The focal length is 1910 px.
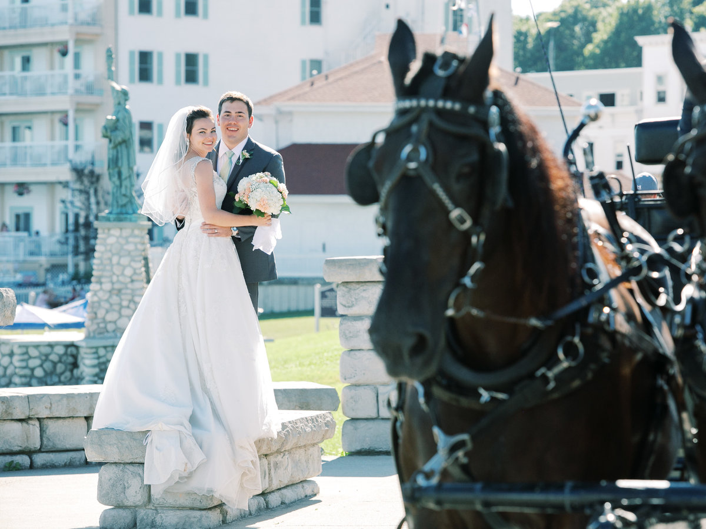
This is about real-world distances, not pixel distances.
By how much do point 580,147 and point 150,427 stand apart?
4356 millimetres

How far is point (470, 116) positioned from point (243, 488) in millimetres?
6952

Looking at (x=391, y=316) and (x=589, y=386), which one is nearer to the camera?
(x=391, y=316)

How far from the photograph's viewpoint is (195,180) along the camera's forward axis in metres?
12.8

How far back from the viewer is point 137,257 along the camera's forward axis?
50.7m

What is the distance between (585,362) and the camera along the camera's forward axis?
20.5 feet

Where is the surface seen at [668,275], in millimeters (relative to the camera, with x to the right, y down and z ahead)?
(1331, 48, 8070)

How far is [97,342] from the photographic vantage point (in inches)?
1868

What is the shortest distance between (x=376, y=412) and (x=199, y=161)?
5.08 m

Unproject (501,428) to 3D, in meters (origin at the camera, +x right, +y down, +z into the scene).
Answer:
(0.48, 0.53, 6.17)

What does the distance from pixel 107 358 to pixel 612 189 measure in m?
38.8

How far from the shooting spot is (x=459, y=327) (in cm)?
609

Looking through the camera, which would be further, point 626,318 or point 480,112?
point 626,318

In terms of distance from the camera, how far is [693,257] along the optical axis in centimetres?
721

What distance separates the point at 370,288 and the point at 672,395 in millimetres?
9578

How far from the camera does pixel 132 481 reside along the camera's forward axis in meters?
12.2

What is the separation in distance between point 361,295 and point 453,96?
11022mm

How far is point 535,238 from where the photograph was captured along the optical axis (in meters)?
6.02

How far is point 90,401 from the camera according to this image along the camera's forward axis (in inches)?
648

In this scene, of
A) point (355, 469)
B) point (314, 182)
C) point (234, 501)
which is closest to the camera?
point (234, 501)

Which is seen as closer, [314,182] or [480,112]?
[480,112]

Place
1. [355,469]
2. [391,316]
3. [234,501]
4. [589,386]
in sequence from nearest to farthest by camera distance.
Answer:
[391,316] → [589,386] → [234,501] → [355,469]

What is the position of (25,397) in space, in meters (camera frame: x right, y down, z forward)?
(-2.73, 1.11, 15.98)
